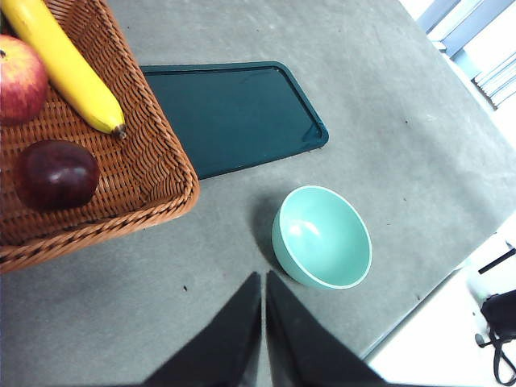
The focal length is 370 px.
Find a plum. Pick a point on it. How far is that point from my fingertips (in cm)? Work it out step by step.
Where the fingertips would meet: pixel (267, 281), depth ~ 12.3 cm
Plum: pixel (56, 173), depth ~ 28.2 cm
Ahead = object depth - fingertip depth = 28.2 - 12.3 = 15.9 cm
Right of the fingertips ~ -16.0 cm
Down from the fingertips ~ -4.5 cm
Straight-line distance = sqrt(ahead**2 + right**2 + down**2) = sqrt(15.9**2 + (-16.0)**2 + (-4.5)**2) = 23.0 cm
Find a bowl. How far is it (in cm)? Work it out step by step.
Pixel: (322, 237)
Edges: (322, 187), (322, 288)
Apparent span = 288 - 187 = 101 px
True span ~ 11.8 cm
Depth = focal length * true span / apparent span = 370 * 11.8 / 101 = 43.2 cm
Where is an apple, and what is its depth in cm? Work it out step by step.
Pixel: (20, 79)
Edges: (24, 42), (24, 122)
Apparent span = 122 - 42 = 80 px
True span ~ 6.7 cm
Depth = focal length * true span / apparent span = 370 * 6.7 / 80 = 31.0 cm
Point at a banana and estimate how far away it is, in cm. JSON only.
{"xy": [66, 64], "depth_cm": 35.1}
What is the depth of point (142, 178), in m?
0.369
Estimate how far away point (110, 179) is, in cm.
36.1
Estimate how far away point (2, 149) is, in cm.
32.6
